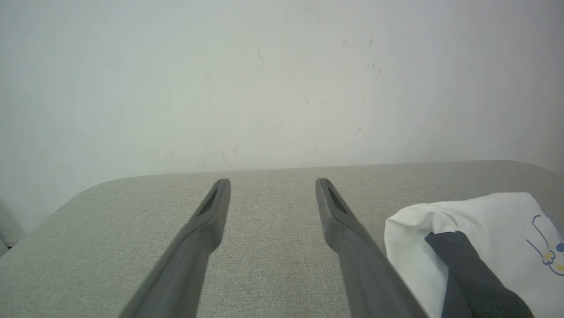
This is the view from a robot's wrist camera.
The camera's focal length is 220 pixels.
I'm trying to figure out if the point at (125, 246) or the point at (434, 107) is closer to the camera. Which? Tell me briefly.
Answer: It's the point at (125, 246).
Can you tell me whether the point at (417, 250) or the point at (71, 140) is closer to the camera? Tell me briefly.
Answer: The point at (417, 250), by the look of it.
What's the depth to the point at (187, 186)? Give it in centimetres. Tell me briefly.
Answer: The depth is 41.8 cm.
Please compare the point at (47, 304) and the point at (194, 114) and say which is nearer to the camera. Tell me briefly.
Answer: I'd say the point at (47, 304).
